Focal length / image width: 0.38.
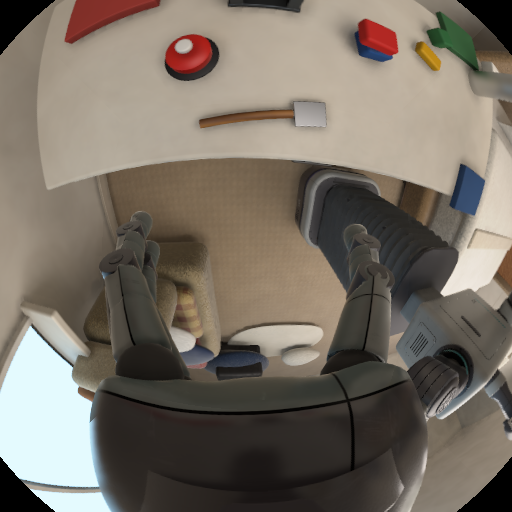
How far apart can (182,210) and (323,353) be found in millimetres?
2679

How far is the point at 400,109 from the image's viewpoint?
27.5 centimetres

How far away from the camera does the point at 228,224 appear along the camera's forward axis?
1290 millimetres

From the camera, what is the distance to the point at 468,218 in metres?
0.657

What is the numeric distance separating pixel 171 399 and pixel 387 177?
1.615m

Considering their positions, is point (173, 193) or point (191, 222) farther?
point (191, 222)

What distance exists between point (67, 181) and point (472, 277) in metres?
2.470

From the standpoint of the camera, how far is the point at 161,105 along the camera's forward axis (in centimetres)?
26.3

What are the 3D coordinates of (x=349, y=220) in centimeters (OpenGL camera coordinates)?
(39.2, 14.9, -75.0)

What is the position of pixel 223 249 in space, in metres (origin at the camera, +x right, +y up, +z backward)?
(-0.234, 0.047, -1.399)

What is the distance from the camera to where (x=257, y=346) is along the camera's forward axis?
2.049 m

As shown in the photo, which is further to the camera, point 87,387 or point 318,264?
point 318,264

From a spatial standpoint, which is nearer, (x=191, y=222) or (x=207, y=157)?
(x=207, y=157)

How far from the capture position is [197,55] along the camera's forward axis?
18.9 cm

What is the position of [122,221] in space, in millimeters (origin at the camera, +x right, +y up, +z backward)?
(-973, 251, -1184)

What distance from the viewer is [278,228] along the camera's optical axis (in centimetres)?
133.8

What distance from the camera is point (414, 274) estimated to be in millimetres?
429

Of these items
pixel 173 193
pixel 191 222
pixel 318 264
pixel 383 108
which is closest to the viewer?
pixel 383 108

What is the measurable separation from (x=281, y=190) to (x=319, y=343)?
6.837ft

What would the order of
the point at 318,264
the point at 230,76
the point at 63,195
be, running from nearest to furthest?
the point at 230,76 < the point at 63,195 < the point at 318,264

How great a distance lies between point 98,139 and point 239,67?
1.062 feet

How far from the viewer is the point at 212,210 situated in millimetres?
1223

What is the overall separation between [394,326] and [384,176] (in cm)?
110.2
